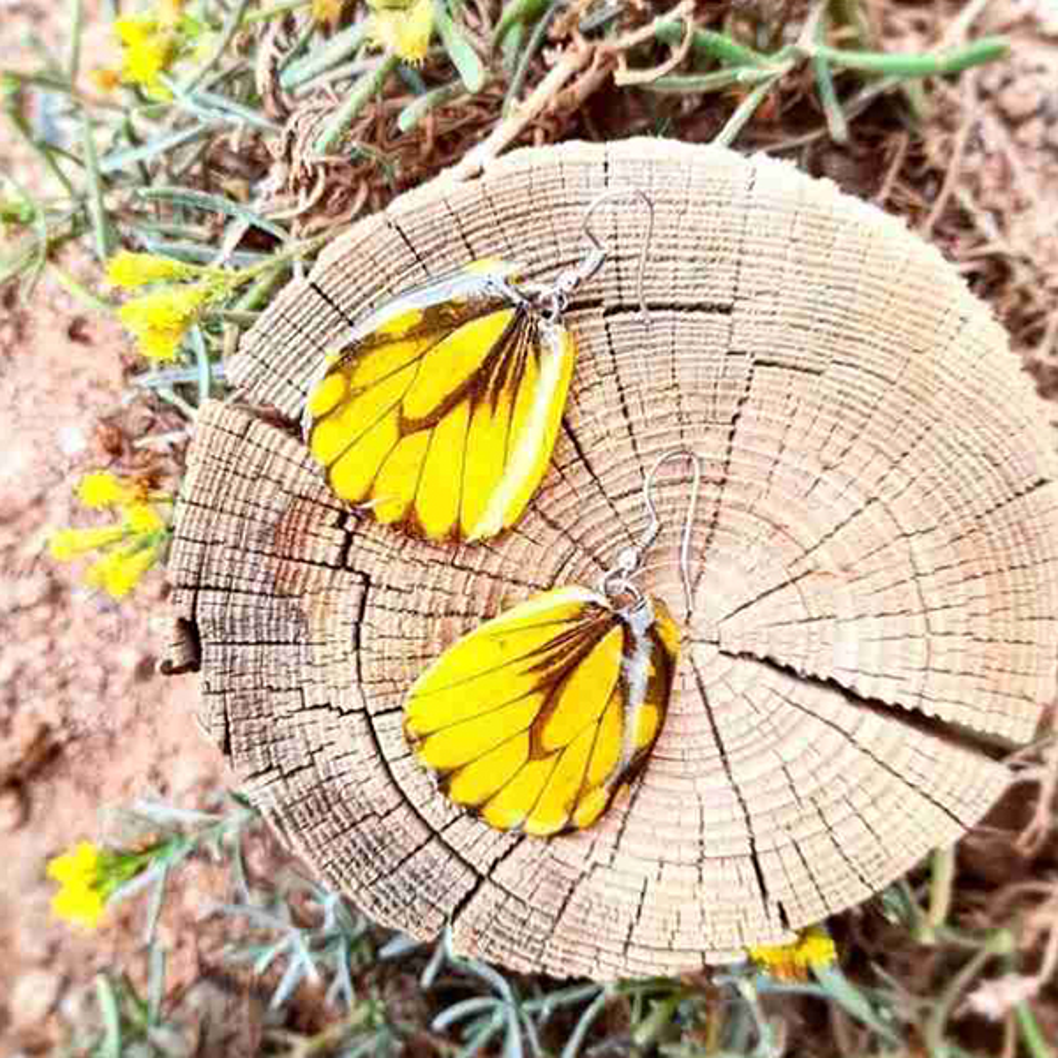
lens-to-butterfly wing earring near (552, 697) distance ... 247 mm
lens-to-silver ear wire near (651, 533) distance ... 249 mm
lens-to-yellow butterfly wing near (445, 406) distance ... 246 mm
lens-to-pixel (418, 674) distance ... 250 mm
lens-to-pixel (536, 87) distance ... 281 mm
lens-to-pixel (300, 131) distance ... 276 mm
